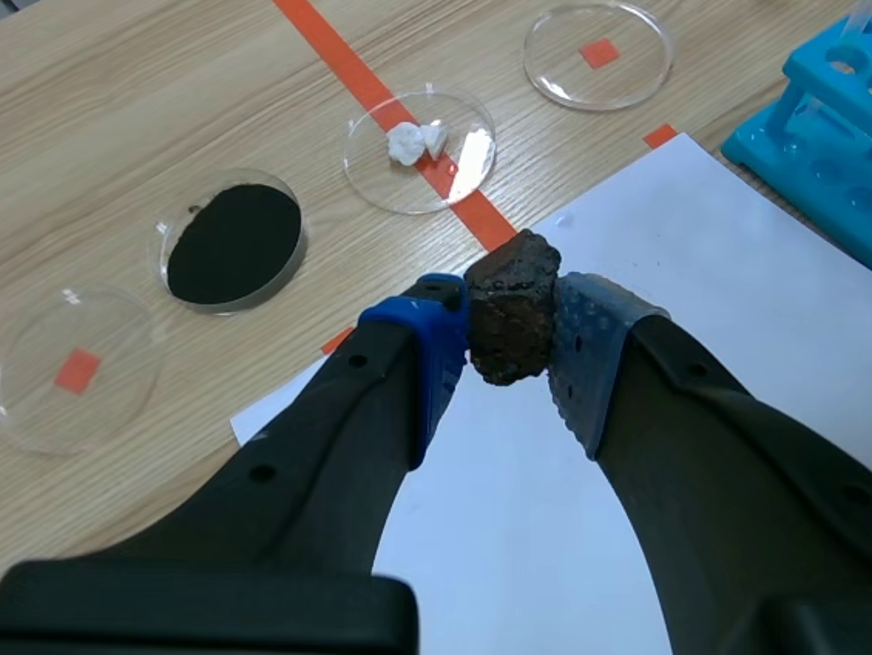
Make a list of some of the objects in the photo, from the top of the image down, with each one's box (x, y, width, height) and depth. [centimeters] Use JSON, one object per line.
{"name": "clear glass petri dish", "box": [343, 85, 154, 130], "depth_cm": 35.5}
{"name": "white chunk", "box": [387, 122, 39, 45], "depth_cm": 34.8}
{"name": "white chunk", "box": [420, 125, 28, 34], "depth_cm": 34.9}
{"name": "clear glass petri dish", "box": [148, 168, 159, 147], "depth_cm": 35.4}
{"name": "black powder", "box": [167, 184, 134, 120], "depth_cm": 34.2}

